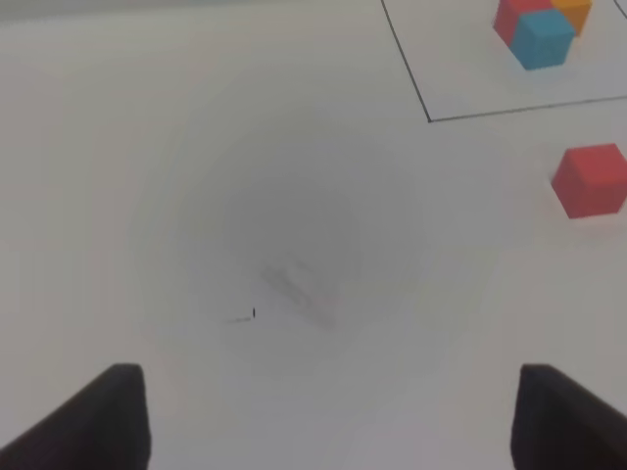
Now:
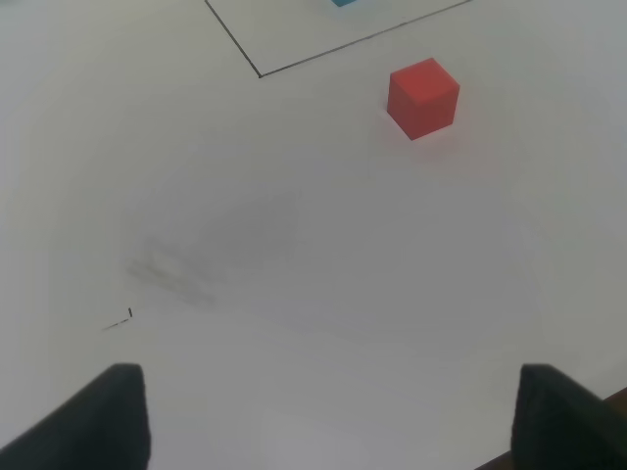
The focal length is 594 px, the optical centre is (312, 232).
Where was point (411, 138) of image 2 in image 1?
[570, 217]
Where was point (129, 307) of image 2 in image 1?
[254, 308]
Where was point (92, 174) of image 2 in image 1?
[253, 176]
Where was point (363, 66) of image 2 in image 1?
[537, 133]
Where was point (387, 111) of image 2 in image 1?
[552, 184]
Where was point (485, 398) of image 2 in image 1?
out of view
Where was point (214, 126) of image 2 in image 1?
[373, 158]
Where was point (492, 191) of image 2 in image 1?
out of view
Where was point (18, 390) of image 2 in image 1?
[142, 352]
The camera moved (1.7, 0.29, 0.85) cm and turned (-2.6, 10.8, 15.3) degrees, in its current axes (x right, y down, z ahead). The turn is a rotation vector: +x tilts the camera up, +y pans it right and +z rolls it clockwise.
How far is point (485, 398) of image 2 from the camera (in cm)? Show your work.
In image 1: out of view, so can't triangulate
Depth ~ 34.5 cm
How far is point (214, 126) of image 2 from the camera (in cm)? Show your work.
In image 1: (373, 158)
Lens distortion: small
Corrected for the turn = (373, 158) rotated by (2.6, -10.8, -15.3) degrees = (236, 132)
Parallax in x = 236 - 214 = 22 px
Pixels from centre = 236 - 312 = -76 px
Depth = (focal length * move right - pixels from centre * move ahead) / parallax = (594 * 1.7 - (-76) * 0.85) / 22 = (1009.8 - (-64.6)) / 22 = 1074.4 / 22 = 48.8 cm
